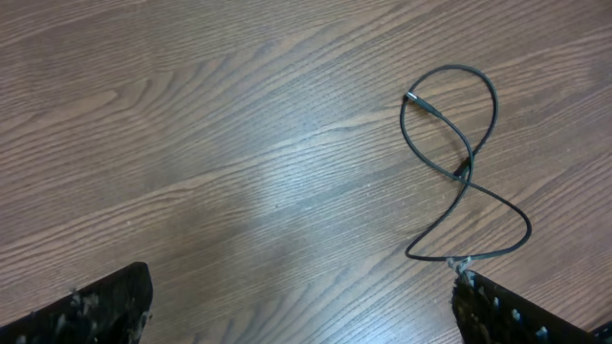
which one closer to camera, pixel (569, 122) or pixel (85, 174)?
pixel (85, 174)

Check: pixel (286, 36) nearer than 700 millimetres to camera? Reply YES or NO.
YES

What depth would a depth sensor at the camera report for pixel (378, 259)? Say it as you would aloud.
three hundred seventy millimetres

